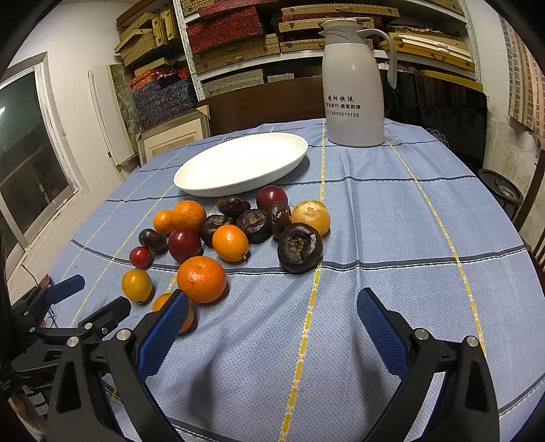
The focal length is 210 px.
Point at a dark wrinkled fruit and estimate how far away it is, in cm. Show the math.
Position in the image: (299, 244)
Opposite edges: (300, 222), (300, 272)
Size in pixels = 272 − 222 = 50 px
True size ≈ 4.6 cm
Distance = focal length × true size ÷ size in pixels = 210 × 4.6 ÷ 50 = 19.3 cm
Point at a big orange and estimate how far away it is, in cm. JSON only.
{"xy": [188, 214], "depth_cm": 24.0}
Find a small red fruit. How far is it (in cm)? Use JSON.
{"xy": [140, 257], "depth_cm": 22.6}
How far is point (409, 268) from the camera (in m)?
0.17
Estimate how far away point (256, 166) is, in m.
0.39
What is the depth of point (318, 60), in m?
0.91
